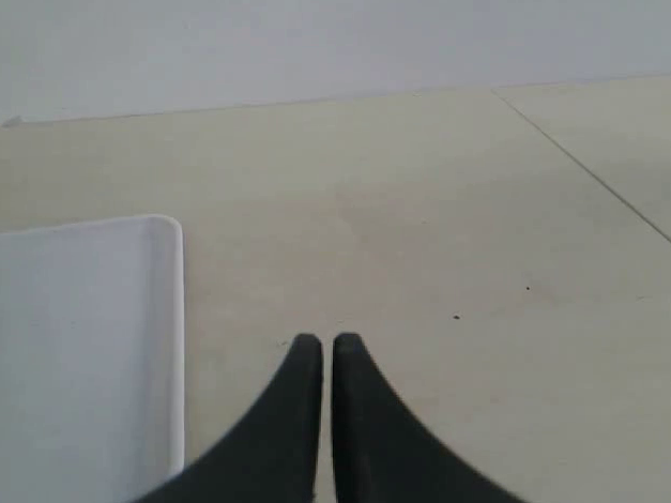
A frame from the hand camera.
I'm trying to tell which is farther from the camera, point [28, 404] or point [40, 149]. point [40, 149]
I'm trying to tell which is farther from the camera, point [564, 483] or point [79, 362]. point [79, 362]
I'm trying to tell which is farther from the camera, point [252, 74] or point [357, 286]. point [252, 74]
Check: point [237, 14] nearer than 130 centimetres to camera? yes
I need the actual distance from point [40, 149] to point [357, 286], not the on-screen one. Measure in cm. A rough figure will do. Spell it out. forty-two centimetres
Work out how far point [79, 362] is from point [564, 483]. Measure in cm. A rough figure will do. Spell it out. thirty centimetres
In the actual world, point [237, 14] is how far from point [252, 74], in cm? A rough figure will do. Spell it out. seven centimetres
